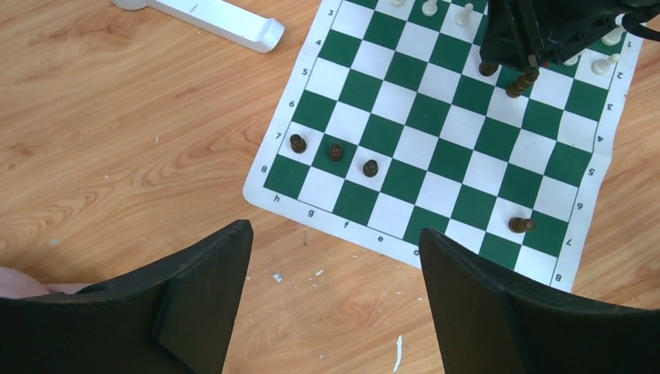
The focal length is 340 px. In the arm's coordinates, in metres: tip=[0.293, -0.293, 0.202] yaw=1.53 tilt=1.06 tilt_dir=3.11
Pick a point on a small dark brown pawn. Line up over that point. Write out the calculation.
Small dark brown pawn: pixel (370, 169)
Going straight down, the gripper lands at: (340, 244)
Offset right in the picture ≈ 0.027 m
Offset up in the picture ≈ 0.072 m
Picture right, in the arm's axes = (cos(yaw), sin(yaw)) = (cos(1.53), sin(1.53)) = (0.041, 0.999)
Picture up, in the arm's axes = (-sin(yaw), cos(yaw)) = (-0.999, 0.041)
Move = offset right × picture right + offset up × picture up = 0.027 × (0.041, 0.999) + 0.072 × (-0.999, 0.041) = (-0.071, 0.030) m
Goal = tip + move = (0.293, -0.293) + (-0.071, 0.030) = (0.222, -0.263) m
Length of the move = √((-0.071)² + 0.030²) = 0.077 m
Lined up to begin with (within 0.02 m)? 0.077 ≥ 0.02, so no
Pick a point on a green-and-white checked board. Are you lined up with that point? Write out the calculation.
Green-and-white checked board: pixel (489, 157)
Going straight down, the gripper lands at: (340, 244)
Offset right in the picture ≈ 0.149 m
Offset up in the picture ≈ 0.089 m
Picture right, in the arm's axes = (cos(yaw), sin(yaw)) = (cos(1.53), sin(1.53)) = (0.041, 0.999)
Picture up, in the arm's axes = (-sin(yaw), cos(yaw)) = (-0.999, 0.041)
Move = offset right × picture right + offset up × picture up = 0.149 × (0.041, 0.999) + 0.089 × (-0.999, 0.041) = (-0.083, 0.152) m
Goal = tip + move = (0.293, -0.293) + (-0.083, 0.152) = (0.210, -0.141) m
Length of the move = √((-0.083)² + 0.152²) = 0.173 m
Lined up (within 0.02 m)? 0.173 ≥ 0.02, so no
